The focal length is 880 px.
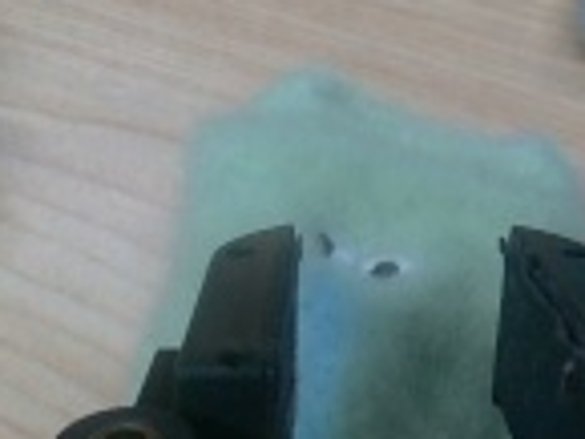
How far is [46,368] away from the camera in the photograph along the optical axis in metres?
0.16

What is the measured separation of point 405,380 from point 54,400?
0.250 feet

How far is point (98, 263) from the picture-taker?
6.79 inches

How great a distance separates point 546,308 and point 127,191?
0.381 ft

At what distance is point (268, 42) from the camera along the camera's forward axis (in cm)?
19.5

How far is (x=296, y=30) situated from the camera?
0.644 feet

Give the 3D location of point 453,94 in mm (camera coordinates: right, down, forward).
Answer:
(34, -26, 184)

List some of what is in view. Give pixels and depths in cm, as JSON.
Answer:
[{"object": "pale green fleece mitten", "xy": [369, 388], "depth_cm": 11.3}]

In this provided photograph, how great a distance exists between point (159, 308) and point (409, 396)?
0.222 ft

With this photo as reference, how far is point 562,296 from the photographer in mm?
79

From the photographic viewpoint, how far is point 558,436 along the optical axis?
7.5 cm

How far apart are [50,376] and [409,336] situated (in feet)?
0.26

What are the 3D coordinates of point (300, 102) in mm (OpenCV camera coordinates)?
(2, -24, 180)

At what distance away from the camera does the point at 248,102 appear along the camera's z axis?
0.19 meters

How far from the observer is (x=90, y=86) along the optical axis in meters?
0.19
